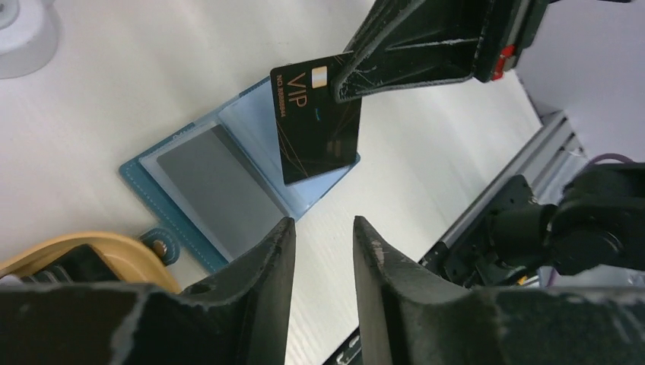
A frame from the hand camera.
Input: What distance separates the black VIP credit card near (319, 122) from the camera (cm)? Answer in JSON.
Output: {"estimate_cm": 18.9}
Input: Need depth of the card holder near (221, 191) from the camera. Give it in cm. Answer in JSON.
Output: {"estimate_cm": 22.3}
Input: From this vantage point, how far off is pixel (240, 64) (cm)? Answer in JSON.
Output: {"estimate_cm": 26.1}
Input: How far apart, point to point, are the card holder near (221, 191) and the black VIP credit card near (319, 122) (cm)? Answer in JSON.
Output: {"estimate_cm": 8.5}
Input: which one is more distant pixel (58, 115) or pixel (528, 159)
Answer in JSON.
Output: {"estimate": "pixel (528, 159)"}
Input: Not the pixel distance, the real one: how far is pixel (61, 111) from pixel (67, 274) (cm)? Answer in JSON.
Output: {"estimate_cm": 9.9}
